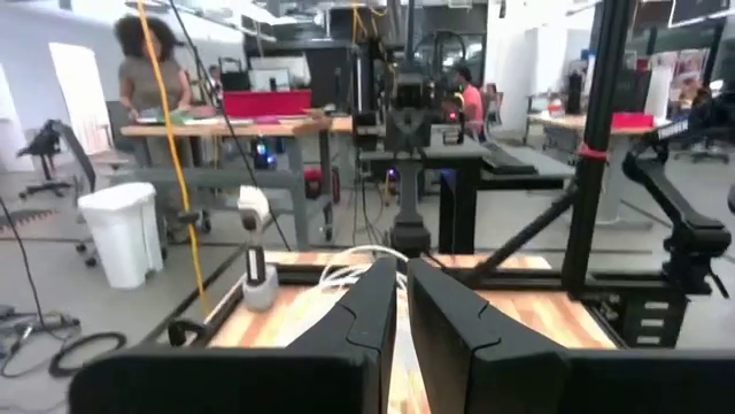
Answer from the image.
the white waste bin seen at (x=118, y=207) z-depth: 235.7 centimetres
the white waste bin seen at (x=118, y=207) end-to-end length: 69.7 centimetres
